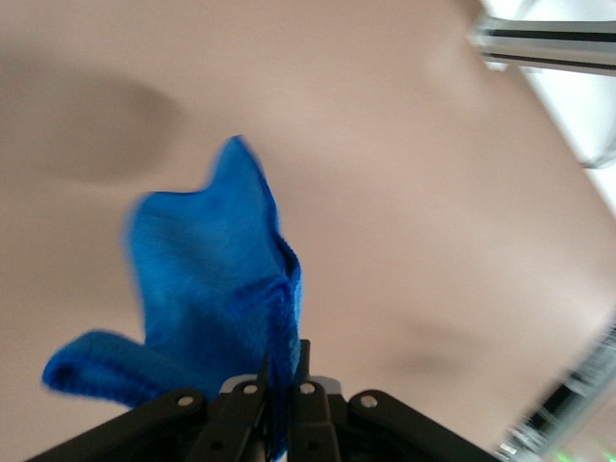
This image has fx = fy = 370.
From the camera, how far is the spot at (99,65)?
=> 34.6 centimeters
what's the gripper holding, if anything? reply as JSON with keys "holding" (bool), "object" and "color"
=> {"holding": true, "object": "cloth", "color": "blue"}
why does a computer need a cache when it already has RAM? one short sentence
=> A cache keeps frequently used data closer to the CPU so it can be read faster than from RAM.
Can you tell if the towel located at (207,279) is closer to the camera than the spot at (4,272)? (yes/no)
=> yes
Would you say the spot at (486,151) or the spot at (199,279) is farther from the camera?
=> the spot at (486,151)
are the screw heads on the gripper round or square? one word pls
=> Round
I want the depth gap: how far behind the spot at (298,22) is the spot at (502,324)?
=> 46.9 centimeters
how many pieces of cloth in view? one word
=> One
